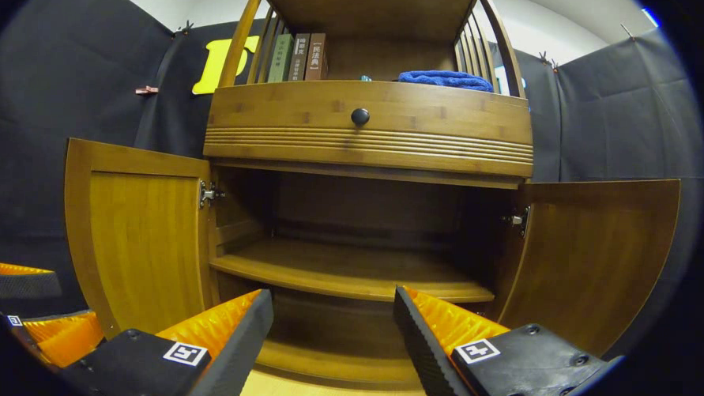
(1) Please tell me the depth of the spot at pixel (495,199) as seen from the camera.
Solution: 448 mm
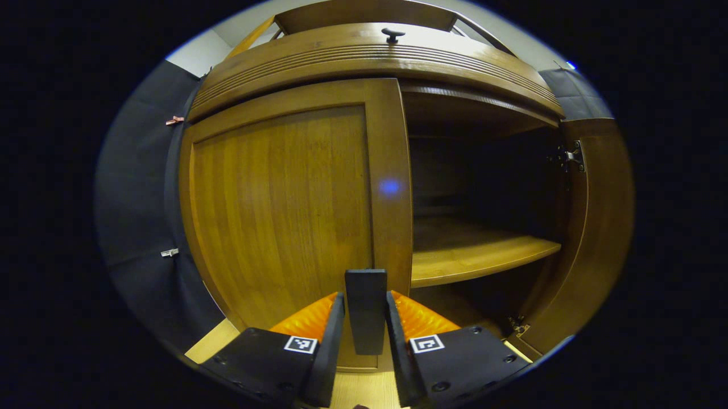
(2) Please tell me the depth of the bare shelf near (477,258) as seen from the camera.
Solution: 193 mm
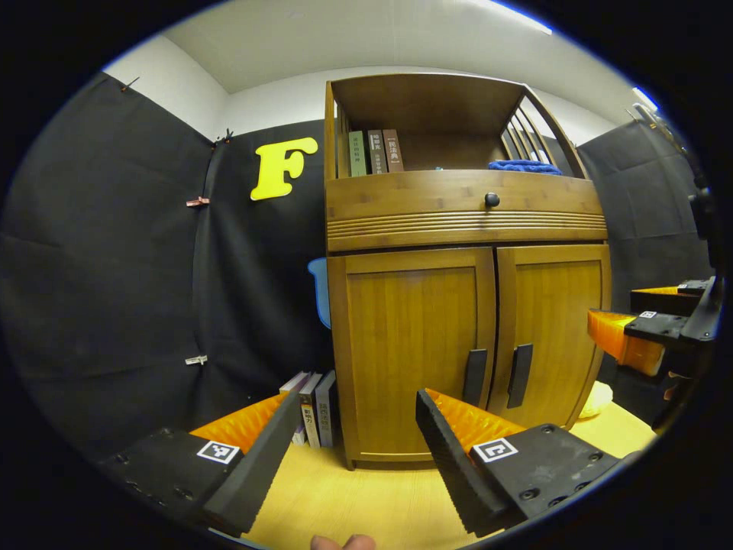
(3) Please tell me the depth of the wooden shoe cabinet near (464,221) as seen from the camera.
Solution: 375 mm
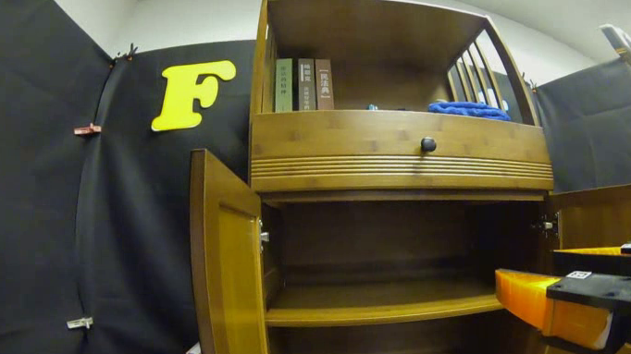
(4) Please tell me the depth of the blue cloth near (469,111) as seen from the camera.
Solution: 585 mm
